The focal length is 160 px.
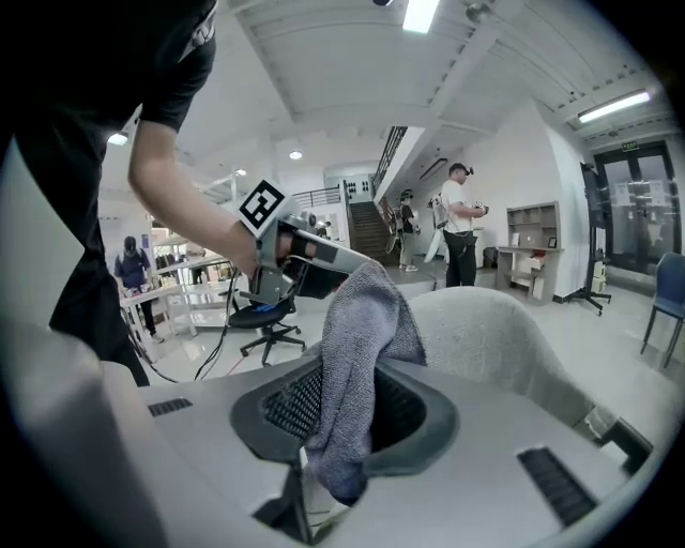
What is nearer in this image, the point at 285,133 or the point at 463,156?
the point at 285,133

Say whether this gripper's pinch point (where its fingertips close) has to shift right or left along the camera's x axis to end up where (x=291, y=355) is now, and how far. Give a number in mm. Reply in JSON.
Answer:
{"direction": "left", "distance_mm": 511}

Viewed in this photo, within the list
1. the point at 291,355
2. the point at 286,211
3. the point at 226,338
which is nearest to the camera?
the point at 286,211

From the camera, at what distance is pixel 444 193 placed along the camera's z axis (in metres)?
1.61

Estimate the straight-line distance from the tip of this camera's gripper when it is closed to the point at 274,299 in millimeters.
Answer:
136

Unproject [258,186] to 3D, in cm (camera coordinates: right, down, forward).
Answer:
(-11.7, -12.0, 18.4)

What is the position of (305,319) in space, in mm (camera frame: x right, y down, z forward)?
(-572, 598, 2186)

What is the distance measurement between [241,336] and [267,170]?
224.7 cm

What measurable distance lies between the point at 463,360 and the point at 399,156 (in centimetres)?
431.5

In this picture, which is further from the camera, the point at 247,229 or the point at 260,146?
the point at 260,146

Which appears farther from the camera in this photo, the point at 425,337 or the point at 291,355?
the point at 291,355

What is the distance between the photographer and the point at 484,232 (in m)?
2.59

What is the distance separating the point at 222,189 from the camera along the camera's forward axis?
165.1 cm

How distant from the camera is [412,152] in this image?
265.0cm

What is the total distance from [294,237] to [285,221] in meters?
0.02

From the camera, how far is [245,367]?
122.0 cm

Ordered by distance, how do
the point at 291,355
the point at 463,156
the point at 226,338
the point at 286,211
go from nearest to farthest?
the point at 286,211, the point at 291,355, the point at 226,338, the point at 463,156

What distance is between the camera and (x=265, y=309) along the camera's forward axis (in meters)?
1.35

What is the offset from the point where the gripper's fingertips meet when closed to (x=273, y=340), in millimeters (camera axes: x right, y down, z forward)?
(-713, 580, 1353)

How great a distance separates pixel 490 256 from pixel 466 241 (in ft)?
4.99

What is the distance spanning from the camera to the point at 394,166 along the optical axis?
145.29 inches

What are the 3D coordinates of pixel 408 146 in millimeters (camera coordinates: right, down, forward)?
(1237, -2625, 2624)

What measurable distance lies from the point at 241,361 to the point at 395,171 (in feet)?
15.98

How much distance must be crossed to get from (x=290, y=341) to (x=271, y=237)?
4.991 feet

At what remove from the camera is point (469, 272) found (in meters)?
1.65

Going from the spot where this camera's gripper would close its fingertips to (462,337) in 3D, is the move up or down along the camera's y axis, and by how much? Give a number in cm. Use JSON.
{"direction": "down", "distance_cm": 3.6}

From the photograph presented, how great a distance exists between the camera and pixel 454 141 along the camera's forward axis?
241.5 centimetres
